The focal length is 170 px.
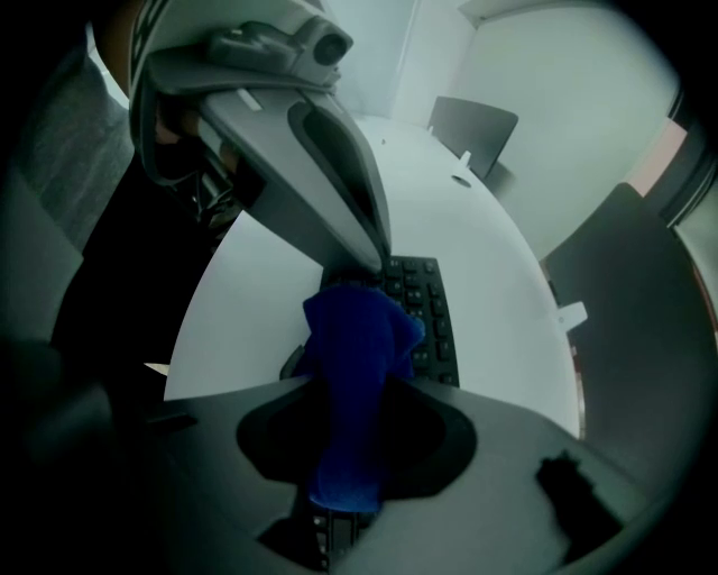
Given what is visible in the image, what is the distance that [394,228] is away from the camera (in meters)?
0.248

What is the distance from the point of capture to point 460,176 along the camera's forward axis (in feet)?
1.443

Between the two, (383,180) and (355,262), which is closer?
(355,262)

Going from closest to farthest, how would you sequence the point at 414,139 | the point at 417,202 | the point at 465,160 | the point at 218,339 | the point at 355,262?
the point at 355,262, the point at 218,339, the point at 417,202, the point at 465,160, the point at 414,139

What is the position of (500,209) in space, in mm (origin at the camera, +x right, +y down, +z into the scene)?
(403, -223, 376)

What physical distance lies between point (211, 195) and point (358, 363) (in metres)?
0.137

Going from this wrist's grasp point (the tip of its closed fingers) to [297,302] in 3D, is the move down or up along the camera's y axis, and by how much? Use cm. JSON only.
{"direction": "up", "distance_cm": 3.7}

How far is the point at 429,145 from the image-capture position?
0.599 metres

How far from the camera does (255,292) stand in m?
0.166

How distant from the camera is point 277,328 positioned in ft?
0.498

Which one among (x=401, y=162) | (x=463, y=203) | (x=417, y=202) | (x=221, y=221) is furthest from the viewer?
(x=221, y=221)

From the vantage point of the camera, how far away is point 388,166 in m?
0.379

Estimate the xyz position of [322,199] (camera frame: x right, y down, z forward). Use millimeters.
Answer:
(-15, -36, 63)

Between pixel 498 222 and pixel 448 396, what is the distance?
17.81 inches

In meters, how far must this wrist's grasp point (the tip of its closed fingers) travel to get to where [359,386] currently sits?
0.016

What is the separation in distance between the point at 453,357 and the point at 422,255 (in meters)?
0.141

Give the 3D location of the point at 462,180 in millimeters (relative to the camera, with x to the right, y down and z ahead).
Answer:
(320, -333, 428)

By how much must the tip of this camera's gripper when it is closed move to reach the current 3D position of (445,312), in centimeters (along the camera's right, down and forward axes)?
(9.4, -2.7, 5.3)

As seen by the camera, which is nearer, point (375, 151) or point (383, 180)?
point (383, 180)

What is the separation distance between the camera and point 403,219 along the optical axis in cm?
26.4

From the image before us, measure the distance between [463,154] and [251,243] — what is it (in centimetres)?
79.8

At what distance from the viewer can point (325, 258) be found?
0.275 feet

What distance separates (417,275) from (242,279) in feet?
0.649

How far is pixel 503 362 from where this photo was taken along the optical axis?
164 millimetres

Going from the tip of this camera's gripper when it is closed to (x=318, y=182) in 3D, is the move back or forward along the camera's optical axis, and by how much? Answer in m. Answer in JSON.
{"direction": "back", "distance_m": 0.045}

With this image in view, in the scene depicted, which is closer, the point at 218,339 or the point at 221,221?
the point at 218,339

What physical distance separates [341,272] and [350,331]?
0.118 feet
